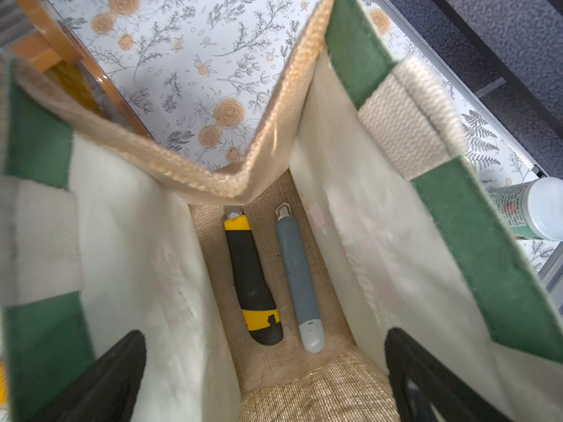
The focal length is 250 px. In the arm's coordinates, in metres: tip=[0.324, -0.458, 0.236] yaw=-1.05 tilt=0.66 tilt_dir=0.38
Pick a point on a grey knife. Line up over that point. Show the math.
Grey knife: at (298, 282)
Going straight down, the gripper lands at: (244, 279)
Gap right in the picture ≈ 0.067 m
Gap up in the picture ≈ -0.004 m
Picture right, in the arm's axes = (cos(yaw), sin(yaw)) = (cos(-1.05), sin(-1.05)) = (0.498, -0.867)
Picture up, in the arm's axes = (-sin(yaw), cos(yaw)) = (0.867, 0.498)
Move = gap right × picture right + gap up × picture up = 0.067 × (0.498, -0.867) + (-0.004) × (0.867, 0.498) = (0.030, -0.060) m
New position = tip + move = (0.324, -0.458) + (0.030, -0.060) = (0.354, -0.518) m
Distance to move = √(0.030² + (-0.060)²) = 0.067 m
Lined up before the move (within 0.02 m)? 0.067 ≥ 0.02, so no
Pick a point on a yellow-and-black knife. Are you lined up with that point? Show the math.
Yellow-and-black knife: at (253, 282)
Going straight down, the gripper lands at: (244, 279)
Gap right in the picture ≈ 0.011 m
Gap up in the picture ≈ -0.003 m
Picture right, in the arm's axes = (cos(yaw), sin(yaw)) = (cos(-1.05), sin(-1.05)) = (0.498, -0.867)
Picture up, in the arm's axes = (-sin(yaw), cos(yaw)) = (0.867, 0.498)
Move = gap right × picture right + gap up × picture up = 0.011 × (0.498, -0.867) + (-0.003) × (0.867, 0.498) = (0.003, -0.011) m
New position = tip + move = (0.324, -0.458) + (0.003, -0.011) = (0.327, -0.469) m
Distance to move = √(0.003² + (-0.011)²) = 0.011 m
Lined up (within 0.02 m)? 0.011 < 0.02, so yes
